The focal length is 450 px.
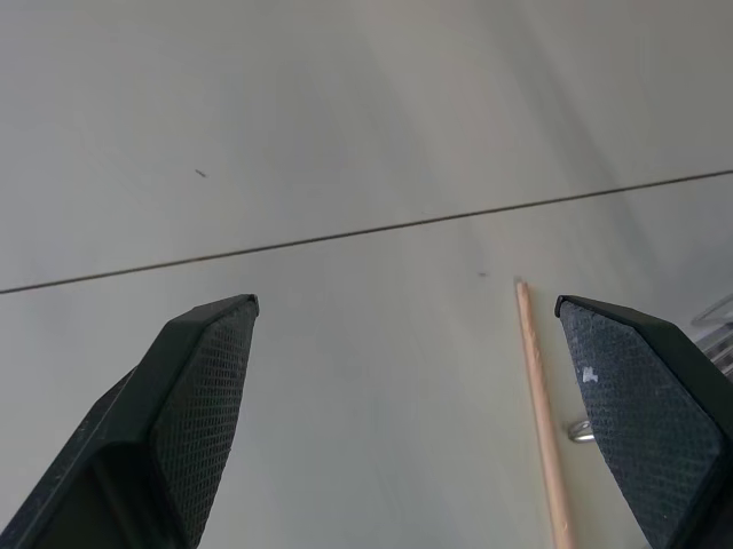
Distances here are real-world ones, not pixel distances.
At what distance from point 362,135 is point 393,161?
0.019 m

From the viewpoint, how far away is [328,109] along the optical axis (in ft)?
0.690

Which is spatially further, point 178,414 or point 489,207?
point 489,207

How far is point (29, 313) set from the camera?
163 millimetres

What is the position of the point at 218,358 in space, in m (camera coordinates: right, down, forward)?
(-0.026, 0.015, 0.079)

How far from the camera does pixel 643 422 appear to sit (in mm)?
72

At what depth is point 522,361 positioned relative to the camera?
196 mm

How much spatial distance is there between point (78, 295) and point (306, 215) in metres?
0.093

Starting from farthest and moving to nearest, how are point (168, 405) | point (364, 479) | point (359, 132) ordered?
point (359, 132), point (364, 479), point (168, 405)

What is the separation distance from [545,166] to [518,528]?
0.166m

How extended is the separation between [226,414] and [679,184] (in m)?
0.259

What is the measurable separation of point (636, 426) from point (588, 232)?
6.61 inches

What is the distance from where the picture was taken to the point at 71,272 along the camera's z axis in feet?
0.556

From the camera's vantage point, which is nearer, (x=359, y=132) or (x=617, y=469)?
(x=617, y=469)

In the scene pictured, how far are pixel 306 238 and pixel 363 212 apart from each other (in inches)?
1.14

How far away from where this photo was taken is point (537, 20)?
0.804 feet

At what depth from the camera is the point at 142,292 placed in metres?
0.173

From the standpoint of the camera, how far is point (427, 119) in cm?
22.0

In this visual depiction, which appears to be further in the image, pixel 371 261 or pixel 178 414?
pixel 371 261

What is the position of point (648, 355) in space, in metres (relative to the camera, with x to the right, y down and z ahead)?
(0.045, 0.013, 0.070)

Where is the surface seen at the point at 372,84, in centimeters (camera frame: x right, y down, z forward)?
(0.3, -9.3, 21.9)

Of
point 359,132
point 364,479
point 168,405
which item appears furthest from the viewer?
point 359,132

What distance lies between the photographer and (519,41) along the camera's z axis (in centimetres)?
24.0
